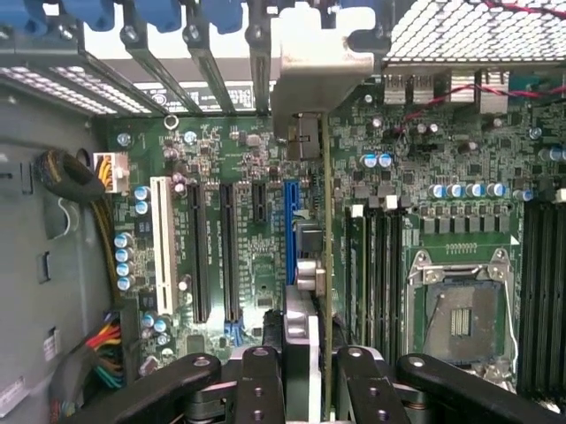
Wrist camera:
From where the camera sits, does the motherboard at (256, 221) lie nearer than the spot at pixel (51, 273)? No
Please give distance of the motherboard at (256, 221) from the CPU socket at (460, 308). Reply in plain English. It's about 0.152 m.
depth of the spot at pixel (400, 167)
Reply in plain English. Estimated at 0.229 m.
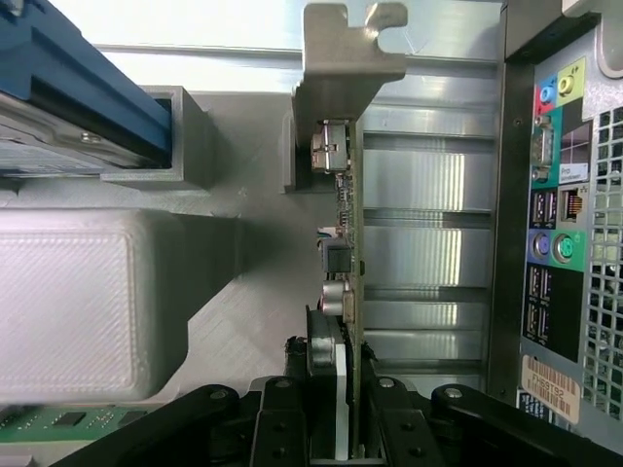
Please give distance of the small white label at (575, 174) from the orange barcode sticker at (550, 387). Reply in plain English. It's about 0.093 m.
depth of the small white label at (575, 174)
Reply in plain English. Estimated at 0.156 m.
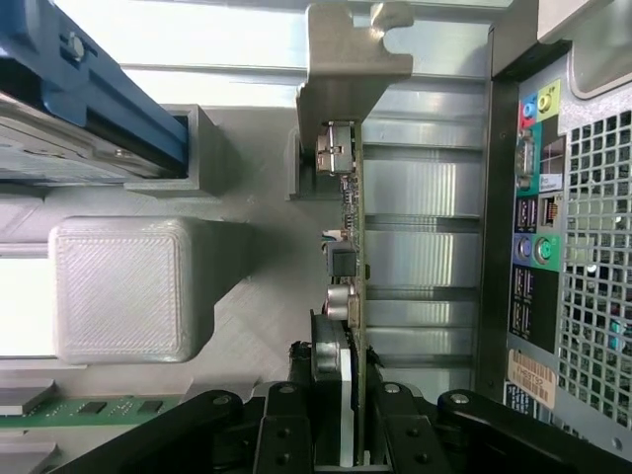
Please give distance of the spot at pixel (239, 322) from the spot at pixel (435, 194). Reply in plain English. It's about 0.132 m.
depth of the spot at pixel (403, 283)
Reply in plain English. Estimated at 0.223 m.
